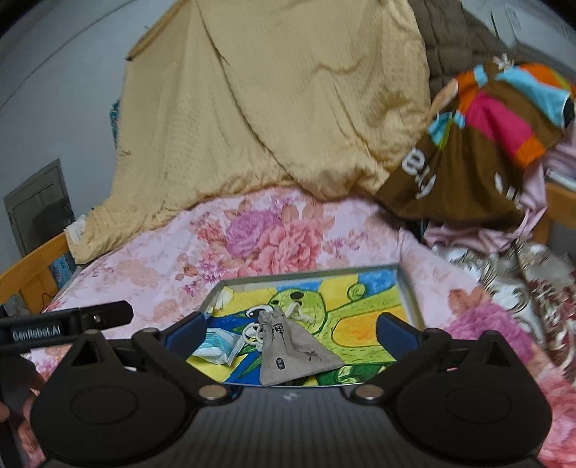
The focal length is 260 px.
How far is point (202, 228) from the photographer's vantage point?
617 mm

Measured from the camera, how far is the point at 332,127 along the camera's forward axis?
2.413 ft

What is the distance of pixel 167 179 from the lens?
0.728 meters

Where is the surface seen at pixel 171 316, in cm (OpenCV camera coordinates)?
(-21.8, 12.1, 43.6)

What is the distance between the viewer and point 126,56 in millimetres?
818

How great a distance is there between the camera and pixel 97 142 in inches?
40.15

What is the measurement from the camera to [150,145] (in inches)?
33.61

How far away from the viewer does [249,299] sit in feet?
1.633

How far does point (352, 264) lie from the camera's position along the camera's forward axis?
50.7 cm

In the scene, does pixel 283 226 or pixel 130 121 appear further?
pixel 130 121

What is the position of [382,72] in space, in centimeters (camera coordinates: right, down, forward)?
(23.5, -46.3, 55.6)

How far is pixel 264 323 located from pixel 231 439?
1.120 ft

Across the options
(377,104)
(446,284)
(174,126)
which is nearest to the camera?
(446,284)

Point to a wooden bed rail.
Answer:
(32, 266)

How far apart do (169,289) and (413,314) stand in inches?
17.62

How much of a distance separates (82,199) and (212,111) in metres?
1.003

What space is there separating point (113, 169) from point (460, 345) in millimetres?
1448
